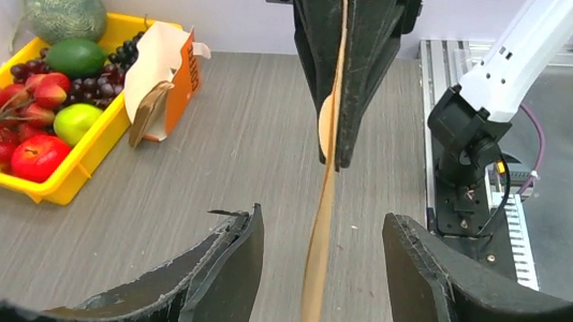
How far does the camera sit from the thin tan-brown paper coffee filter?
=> The depth is 171 mm.
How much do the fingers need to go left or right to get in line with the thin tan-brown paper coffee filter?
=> It comes to 3 mm to the right.
